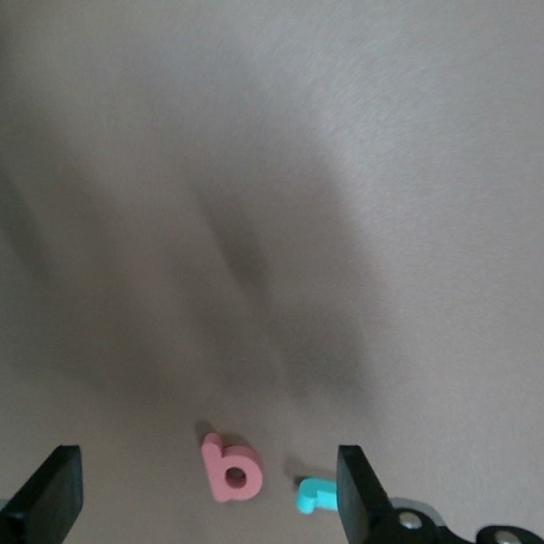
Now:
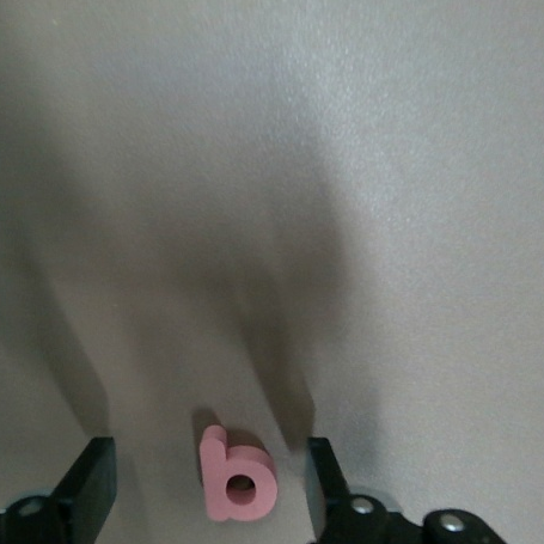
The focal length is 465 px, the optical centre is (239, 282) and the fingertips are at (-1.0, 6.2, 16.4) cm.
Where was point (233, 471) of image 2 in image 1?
[228, 465]
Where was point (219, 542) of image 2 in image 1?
[227, 517]
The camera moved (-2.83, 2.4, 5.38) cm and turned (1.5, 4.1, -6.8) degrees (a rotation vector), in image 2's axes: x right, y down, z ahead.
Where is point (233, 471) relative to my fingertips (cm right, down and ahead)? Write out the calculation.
Match in image 1: (228, 465)
Lens distortion: small
Corrected for the turn = (228, 465) rotated by (-1.5, -4.1, 6.8) degrees = (172, 476)
Disparity in x = 172 - 233 = -61 px
Pixels from centre = 172 - 239 = -67 px
Depth = (focal length · move right - pixels from centre · move ahead) / disparity = (465 · (-2.83) - (-67) · 5.38) / (-61) = (-1315.95 - (-360.46)) / (-61) = -955.49 / (-61) = 15.7 cm
Right of the camera = (x - centre x) · depth / focal length = (233 - 239) · 15.7 / 465 = -0.2 cm
Down from the camera = (y - centre y) · depth / focal length = (471 - 282) · 15.7 / 465 = 6.4 cm
From the fingertips = (right, down, depth) - fingertips = (-0.2, 6.4, 15.7) - (-1.0, 6.2, 16.4) = (0.8, 0.2, -0.7) cm
Would the fingertips close on that exact spot? yes
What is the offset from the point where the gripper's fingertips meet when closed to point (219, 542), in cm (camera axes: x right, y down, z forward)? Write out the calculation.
Match in image 1: (227, 517)
Lens distortion: small
Corrected for the turn = (227, 517) rotated by (-1.5, -4.1, 6.8) degrees = (164, 529)
Disparity in x = 164 - 219 = -55 px
Pixels from centre = 164 - 239 = -75 px
Depth = (focal length · move right - pixels from centre · move ahead) / disparity = (465 · (-2.83) - (-75) · 5.38) / (-55) = (-1315.95 - (-403.5)) / (-55) = -912.45 / (-55) = 16.6 cm
Right of the camera = (x - centre x) · depth / focal length = (219 - 239) · 16.6 / 465 = -0.7 cm
Down from the camera = (y - centre y) · depth / focal length = (542 - 282) · 16.6 / 465 = 9.3 cm
From the fingertips = (right, down, depth) - fingertips = (-0.7, 9.3, 16.6) - (-1.0, 6.2, 16.4) = (0.3, 3.1, 0.2) cm
Would the fingertips close on that exact spot? no
